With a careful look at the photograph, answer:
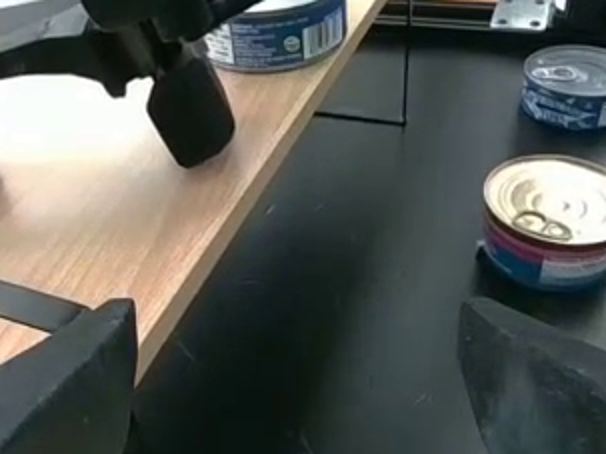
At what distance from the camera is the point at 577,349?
87mm

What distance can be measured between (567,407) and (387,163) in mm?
440

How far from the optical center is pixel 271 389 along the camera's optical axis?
36.0 centimetres

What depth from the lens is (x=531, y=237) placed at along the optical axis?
38.2 cm

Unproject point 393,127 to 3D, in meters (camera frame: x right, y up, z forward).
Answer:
(0.074, 0.084, 0.552)

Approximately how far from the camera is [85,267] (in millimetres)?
226

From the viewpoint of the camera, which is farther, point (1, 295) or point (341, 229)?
point (341, 229)

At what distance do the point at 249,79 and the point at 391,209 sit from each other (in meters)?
0.18

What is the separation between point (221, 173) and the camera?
0.27 meters

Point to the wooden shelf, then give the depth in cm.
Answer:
[97,227], 24.2 cm

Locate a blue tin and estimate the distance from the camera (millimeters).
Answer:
[285, 17], 310 millimeters

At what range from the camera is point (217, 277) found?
0.43 meters

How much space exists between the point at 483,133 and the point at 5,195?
1.279 ft

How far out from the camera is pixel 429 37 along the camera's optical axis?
2.209 ft

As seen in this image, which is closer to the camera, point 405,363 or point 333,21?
point 333,21

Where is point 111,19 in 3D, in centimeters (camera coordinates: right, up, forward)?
(-5.4, 5.9, 17.7)

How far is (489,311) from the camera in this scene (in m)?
0.10

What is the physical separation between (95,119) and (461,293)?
241 millimetres

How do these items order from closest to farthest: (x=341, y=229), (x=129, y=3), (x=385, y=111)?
(x=129, y=3) < (x=341, y=229) < (x=385, y=111)
